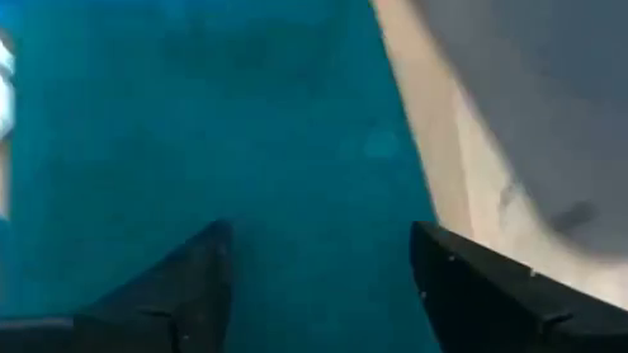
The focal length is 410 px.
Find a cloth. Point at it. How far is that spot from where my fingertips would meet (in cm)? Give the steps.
Where the fingertips would meet: pixel (329, 237), depth ≈ 10.9 cm
Cloth: pixel (198, 127), depth ≈ 11.0 cm
Forward = object depth − fingertip depth = 11.0 − 10.9 = 0.1 cm
Right of the fingertips ≈ -3.5 cm
Down from the fingertips ≈ -2.9 cm
Distance = √(forward² + right² + down²) = √(0.1² + (-3.5)² + (-2.9)²) = 4.5 cm
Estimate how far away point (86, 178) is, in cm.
10.1
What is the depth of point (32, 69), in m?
0.110
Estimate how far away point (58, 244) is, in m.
0.094
